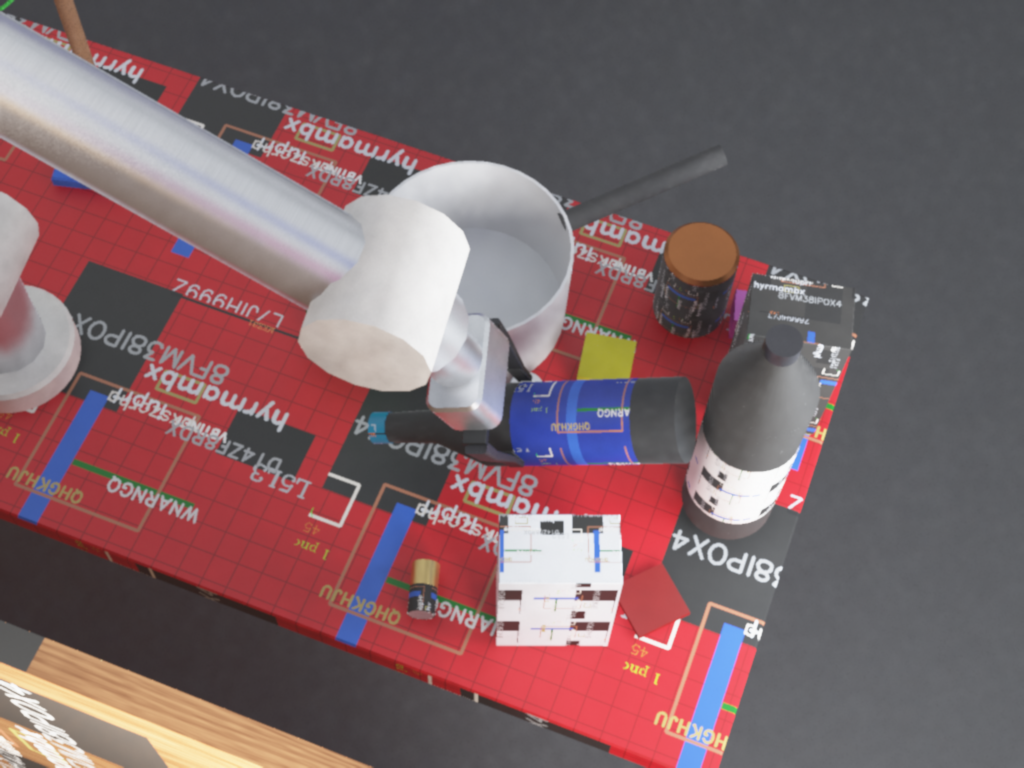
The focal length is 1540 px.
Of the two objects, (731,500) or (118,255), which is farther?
(118,255)

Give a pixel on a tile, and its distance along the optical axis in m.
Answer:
[651, 601], 1.432 m

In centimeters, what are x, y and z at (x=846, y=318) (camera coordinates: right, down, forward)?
(30.1, -5.9, 138.3)

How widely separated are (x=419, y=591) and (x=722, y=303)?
0.41 m

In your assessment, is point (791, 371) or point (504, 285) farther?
point (504, 285)

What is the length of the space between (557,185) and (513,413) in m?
1.08

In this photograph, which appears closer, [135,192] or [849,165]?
[135,192]

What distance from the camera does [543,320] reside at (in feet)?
4.82

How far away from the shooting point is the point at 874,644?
80.77 inches

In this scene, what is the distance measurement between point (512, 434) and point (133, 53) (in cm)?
140.3

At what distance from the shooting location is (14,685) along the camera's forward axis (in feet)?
2.74

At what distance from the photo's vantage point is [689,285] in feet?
4.85

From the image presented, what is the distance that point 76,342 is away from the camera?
1527 millimetres

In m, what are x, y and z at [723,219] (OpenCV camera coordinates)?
(0.324, -0.252, 2.360)

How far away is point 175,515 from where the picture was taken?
146.8cm

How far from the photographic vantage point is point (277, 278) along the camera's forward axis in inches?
43.16

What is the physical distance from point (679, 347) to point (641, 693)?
0.36 meters

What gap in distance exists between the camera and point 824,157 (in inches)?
95.22

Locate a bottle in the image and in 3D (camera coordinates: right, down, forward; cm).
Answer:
[571, 423], at (5.2, 3.4, 134.0)
